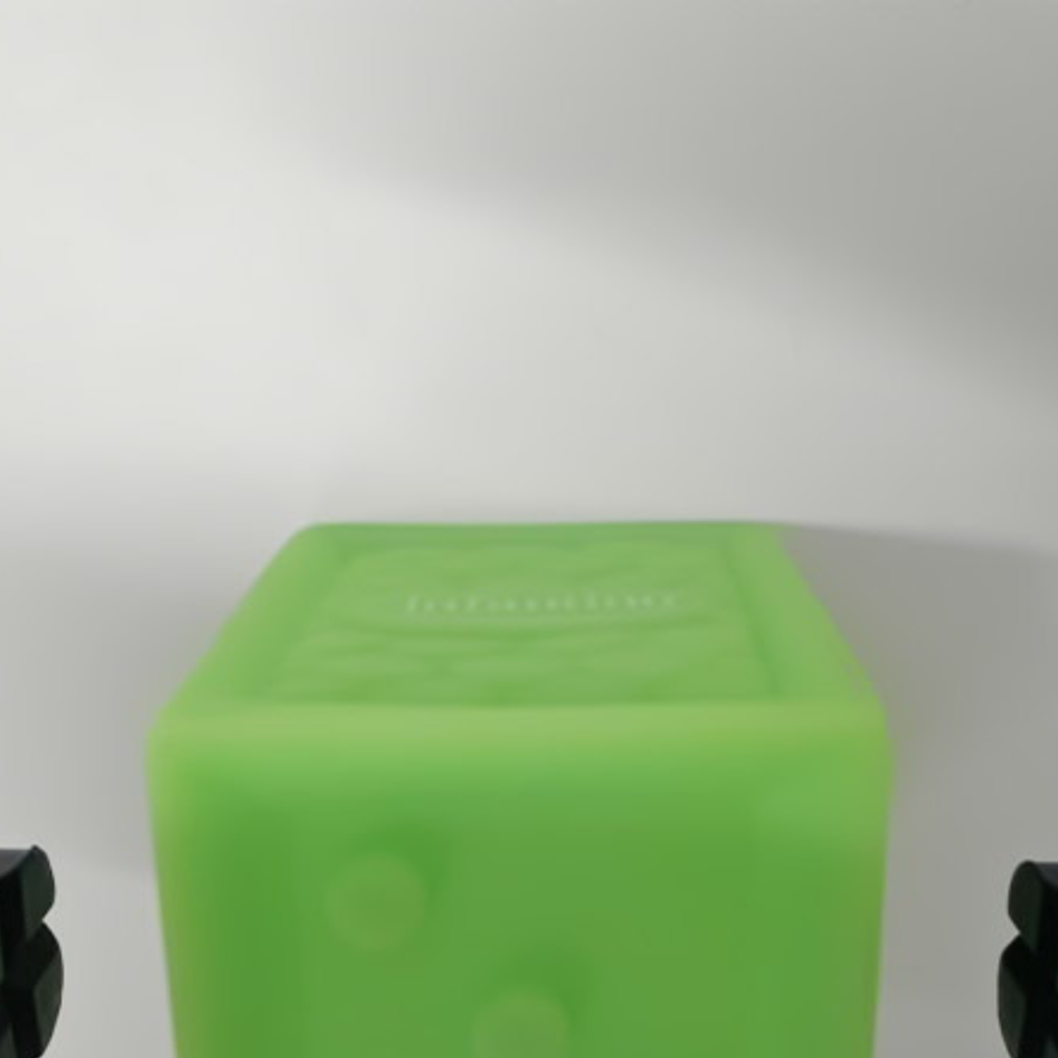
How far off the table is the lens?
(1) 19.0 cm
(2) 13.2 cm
2
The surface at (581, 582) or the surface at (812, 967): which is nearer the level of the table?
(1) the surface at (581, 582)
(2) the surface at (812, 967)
1
